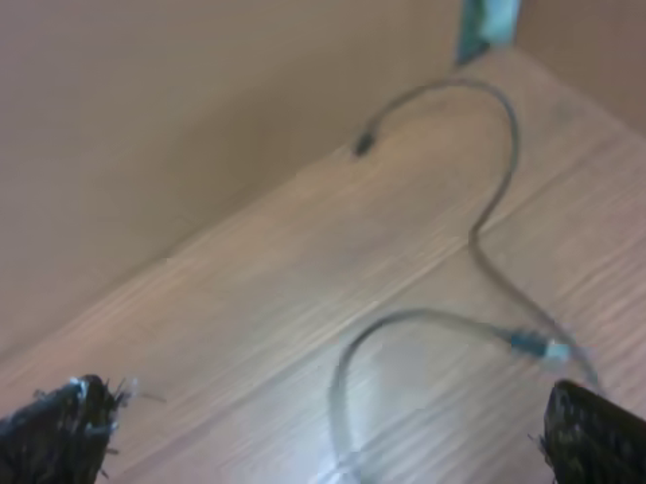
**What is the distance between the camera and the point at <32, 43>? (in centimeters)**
around 25.1 centimeters

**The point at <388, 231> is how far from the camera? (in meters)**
around 0.403 meters

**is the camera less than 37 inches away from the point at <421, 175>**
yes

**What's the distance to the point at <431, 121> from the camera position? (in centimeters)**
around 44.9 centimeters

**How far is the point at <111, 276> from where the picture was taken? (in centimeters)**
around 42.4 centimeters

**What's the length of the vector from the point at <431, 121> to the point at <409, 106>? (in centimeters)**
around 3.1 centimeters

